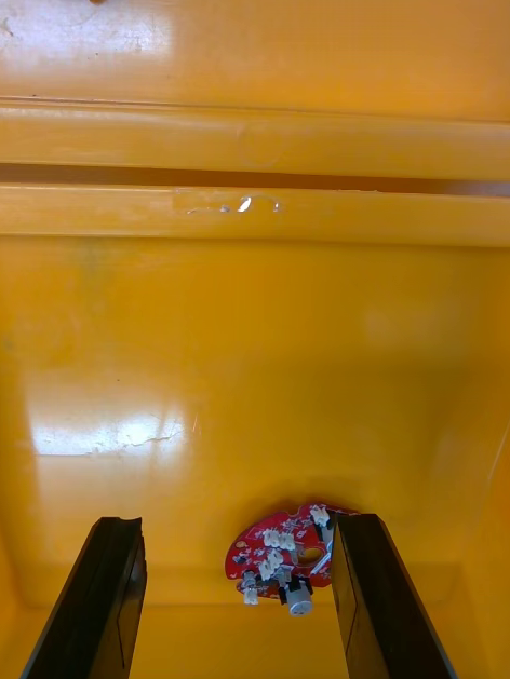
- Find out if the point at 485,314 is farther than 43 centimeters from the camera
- No.
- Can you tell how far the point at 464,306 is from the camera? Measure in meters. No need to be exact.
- 0.21 meters.
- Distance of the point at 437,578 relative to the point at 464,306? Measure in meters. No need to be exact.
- 0.20 meters.
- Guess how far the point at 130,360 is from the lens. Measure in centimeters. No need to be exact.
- 21 centimeters.
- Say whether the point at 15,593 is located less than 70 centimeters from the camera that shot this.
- Yes.
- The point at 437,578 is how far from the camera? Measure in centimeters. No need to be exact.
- 30 centimeters.
